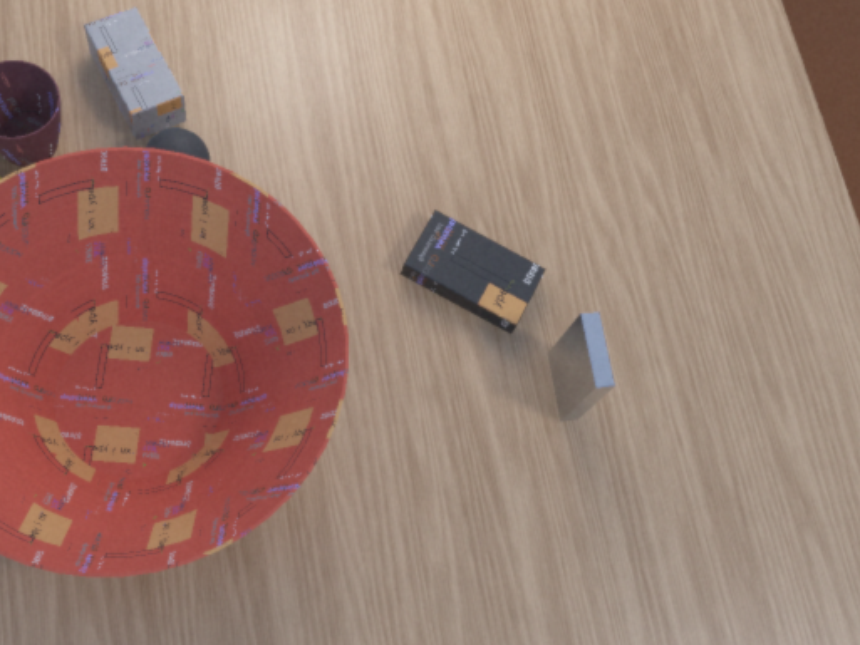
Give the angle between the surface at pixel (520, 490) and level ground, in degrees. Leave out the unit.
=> 0
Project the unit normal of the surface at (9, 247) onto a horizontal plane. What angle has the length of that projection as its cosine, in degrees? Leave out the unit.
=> 35
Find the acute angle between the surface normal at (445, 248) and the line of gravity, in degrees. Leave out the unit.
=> 0
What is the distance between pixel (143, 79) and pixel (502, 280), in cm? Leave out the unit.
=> 27.1
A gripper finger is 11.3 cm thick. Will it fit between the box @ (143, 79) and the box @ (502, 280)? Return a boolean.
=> true
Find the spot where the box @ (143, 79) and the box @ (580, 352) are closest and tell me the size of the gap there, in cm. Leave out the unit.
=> 29.4
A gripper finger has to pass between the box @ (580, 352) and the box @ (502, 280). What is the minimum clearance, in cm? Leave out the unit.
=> 2.8
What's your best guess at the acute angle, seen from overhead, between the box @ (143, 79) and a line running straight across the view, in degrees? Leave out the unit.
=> 61
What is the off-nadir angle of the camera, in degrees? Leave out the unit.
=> 22
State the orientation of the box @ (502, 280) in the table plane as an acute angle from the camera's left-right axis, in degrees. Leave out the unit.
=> 27
